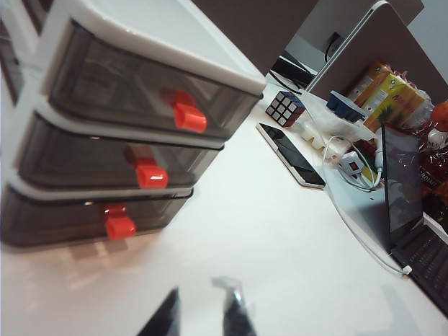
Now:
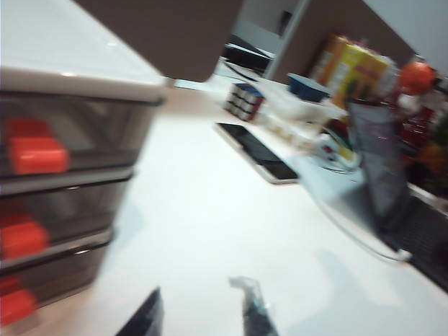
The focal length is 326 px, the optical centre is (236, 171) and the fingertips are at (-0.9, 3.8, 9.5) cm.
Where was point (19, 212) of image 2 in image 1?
[148, 156]
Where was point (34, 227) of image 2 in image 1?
[161, 170]
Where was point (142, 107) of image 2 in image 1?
[247, 97]
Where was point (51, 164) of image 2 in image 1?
[196, 126]
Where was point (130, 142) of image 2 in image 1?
[229, 121]
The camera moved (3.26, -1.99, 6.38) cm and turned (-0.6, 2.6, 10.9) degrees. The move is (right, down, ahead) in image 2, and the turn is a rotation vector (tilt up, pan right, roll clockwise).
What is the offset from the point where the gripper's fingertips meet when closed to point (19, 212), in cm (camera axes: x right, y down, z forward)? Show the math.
In image 1: (148, 156)
Lens distortion: small
Without the rotation = (148, 156) rotated by (0.6, -2.6, -10.9) degrees = (130, 171)
Shift in x = 130 - 19 = 111 px
Pixels from centre = 130 - 236 = -106 px
Depth = (focal length * move right - pixels from centre * move ahead) / shift = (326 * 3.26 - (-106) * 6.38) / 111 = (1062.76 - (-676.28)) / 111 = 1739.04 / 111 = 15.7 cm
Right of the camera = (x - centre x) * depth / focal length = (19 - 236) * 15.7 / 326 = -10.5 cm
Down from the camera = (y - centre y) * depth / focal length = (212 - 171) * 15.7 / 326 = 2.0 cm
Offset = (right, down, depth) - fingertips = (-10.5, 2.0, 15.7) - (-0.9, 3.8, 9.5) = (-9.6, -1.8, 6.2) cm
Between the fingers? no
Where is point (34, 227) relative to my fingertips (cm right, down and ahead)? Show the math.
In image 1: (161, 170)
Lens distortion: small
Without the rotation = (161, 170) rotated by (0.6, -2.6, -10.9) degrees = (146, 182)
Shift in x = 146 - 34 = 112 px
Pixels from centre = 146 - 236 = -90 px
Depth = (focal length * move right - pixels from centre * move ahead) / shift = (326 * 3.26 - (-90) * 6.38) / 112 = (1062.76 - (-574.2)) / 112 = 1636.96 / 112 = 14.6 cm
Right of the camera = (x - centre x) * depth / focal length = (34 - 236) * 14.6 / 326 = -9.0 cm
Down from the camera = (y - centre y) * depth / focal length = (227 - 171) * 14.6 / 326 = 2.5 cm
Offset = (right, down, depth) - fingertips = (-9.0, 2.5, 14.6) - (-0.9, 3.8, 9.5) = (-8.1, -1.3, 5.1) cm
Between the fingers? no
